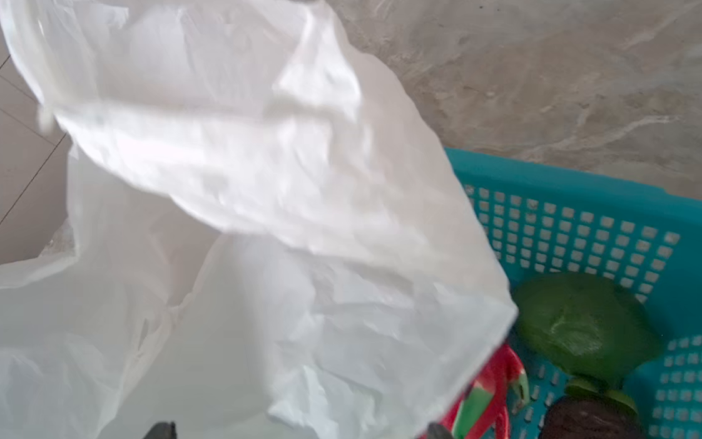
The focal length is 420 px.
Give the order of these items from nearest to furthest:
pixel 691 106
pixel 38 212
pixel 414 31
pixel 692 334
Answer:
pixel 692 334
pixel 691 106
pixel 414 31
pixel 38 212

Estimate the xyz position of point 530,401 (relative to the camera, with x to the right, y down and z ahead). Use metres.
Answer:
(0.130, 0.125, 0.335)

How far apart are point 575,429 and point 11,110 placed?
2.517ft

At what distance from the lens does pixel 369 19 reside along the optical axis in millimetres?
563

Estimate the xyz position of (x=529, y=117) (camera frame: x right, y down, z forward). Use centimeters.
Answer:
(16.7, -9.2, 42.2)

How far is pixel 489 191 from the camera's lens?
0.998ft

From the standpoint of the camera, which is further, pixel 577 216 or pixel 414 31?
pixel 414 31

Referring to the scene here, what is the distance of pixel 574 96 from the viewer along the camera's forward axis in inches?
16.35

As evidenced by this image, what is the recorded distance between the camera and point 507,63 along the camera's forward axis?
0.46 metres

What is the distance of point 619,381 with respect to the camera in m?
0.30

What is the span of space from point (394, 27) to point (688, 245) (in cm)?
39.1

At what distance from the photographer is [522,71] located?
1.459 feet

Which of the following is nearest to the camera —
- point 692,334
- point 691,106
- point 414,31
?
point 692,334

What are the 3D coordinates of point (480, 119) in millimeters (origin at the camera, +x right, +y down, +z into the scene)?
(127, -95, 439)

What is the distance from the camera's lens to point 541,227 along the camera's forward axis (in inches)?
12.21

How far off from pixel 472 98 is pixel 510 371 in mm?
261

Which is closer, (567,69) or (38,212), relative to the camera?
(567,69)

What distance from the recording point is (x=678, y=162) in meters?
0.36

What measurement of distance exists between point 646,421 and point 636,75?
272 mm

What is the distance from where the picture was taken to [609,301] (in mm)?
287

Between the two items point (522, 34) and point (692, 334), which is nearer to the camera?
point (692, 334)

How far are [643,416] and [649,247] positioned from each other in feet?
0.35

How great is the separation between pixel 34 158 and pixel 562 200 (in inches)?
28.93
